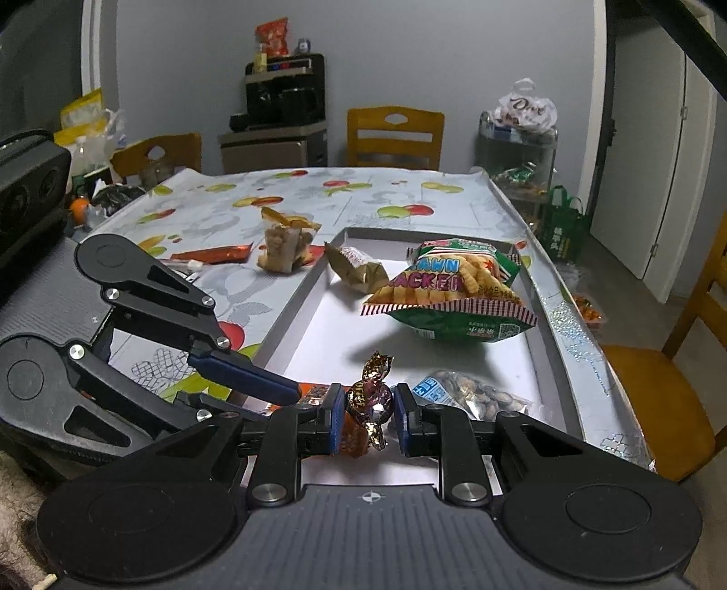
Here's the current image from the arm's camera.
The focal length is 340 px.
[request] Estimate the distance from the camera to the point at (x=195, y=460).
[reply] 0.06m
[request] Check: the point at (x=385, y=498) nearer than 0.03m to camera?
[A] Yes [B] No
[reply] [B] No
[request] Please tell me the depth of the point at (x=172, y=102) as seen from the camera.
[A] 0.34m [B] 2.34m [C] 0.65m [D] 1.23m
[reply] [D] 1.23m
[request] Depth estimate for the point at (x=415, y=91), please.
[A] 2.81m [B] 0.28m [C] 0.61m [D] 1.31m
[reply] [D] 1.31m
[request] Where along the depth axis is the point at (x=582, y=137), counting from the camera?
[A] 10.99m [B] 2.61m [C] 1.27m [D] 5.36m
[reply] [C] 1.27m
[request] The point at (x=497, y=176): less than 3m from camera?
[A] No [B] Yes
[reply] [B] Yes
